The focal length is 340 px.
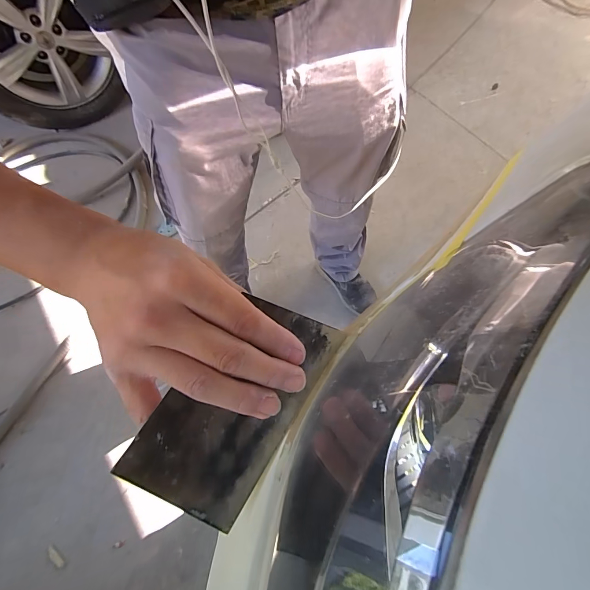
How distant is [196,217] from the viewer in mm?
584

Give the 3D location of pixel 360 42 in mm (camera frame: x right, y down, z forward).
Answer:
(83, -321, 437)

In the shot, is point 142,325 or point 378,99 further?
point 378,99

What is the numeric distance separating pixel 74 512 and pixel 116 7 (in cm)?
104.5

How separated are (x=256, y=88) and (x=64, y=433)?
99.6cm

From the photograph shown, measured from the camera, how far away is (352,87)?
19.18 inches

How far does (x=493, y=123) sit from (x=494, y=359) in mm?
1661

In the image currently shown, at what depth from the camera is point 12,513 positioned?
2.777 ft

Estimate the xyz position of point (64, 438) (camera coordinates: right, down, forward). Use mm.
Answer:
(-627, 391, 935)

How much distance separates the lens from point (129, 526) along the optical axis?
0.84 m

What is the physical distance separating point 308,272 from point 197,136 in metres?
0.70

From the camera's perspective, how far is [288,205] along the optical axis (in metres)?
1.25

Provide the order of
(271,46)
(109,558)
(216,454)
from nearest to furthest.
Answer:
1. (216,454)
2. (271,46)
3. (109,558)

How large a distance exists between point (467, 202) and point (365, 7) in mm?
993

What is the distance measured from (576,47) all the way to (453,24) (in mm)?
585

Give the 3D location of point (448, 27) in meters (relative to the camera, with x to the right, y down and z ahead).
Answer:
(0.768, -1.346, 1.727)

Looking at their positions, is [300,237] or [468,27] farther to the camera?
[468,27]

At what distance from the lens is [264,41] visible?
1.344ft

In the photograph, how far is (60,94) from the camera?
1.35m

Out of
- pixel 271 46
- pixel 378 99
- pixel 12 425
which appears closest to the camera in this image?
pixel 271 46

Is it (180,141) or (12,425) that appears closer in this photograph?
(180,141)

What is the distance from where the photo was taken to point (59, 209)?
21.6 cm

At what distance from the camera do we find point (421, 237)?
118.5 cm
